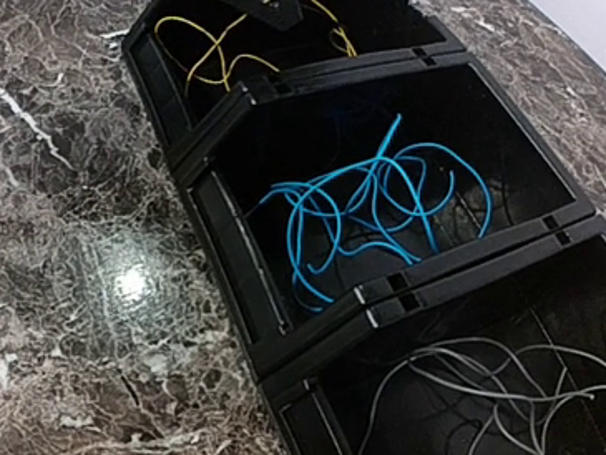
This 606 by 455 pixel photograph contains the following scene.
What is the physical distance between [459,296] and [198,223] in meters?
0.13

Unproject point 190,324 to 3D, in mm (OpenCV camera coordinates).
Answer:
(-57, 49, 281)

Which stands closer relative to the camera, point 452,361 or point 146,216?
point 452,361

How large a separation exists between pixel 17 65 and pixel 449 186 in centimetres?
31.2

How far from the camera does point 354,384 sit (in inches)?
10.63

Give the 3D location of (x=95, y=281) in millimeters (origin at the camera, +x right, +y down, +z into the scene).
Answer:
(-109, 28, 285)

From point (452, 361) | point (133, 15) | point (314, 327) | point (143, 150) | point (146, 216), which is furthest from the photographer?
point (133, 15)

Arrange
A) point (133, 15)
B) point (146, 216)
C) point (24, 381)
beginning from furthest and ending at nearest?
point (133, 15)
point (146, 216)
point (24, 381)

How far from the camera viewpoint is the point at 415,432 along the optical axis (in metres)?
0.26

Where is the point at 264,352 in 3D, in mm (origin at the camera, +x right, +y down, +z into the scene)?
(-16, 53, 238)

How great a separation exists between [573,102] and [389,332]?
1.063 ft

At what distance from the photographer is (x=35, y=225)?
0.979 ft

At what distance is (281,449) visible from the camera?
0.831 ft

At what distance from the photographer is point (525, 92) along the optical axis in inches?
16.94

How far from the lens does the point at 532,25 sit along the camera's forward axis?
1.615 ft

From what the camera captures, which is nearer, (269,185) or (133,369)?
(133,369)

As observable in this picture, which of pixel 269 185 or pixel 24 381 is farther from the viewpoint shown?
pixel 269 185

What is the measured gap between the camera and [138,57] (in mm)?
337

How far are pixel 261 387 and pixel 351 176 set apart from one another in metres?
0.14

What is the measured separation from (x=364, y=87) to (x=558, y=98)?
0.24m

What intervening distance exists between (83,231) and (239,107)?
115 mm

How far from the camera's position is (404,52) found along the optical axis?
0.997 ft

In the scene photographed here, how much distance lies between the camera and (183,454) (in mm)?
244
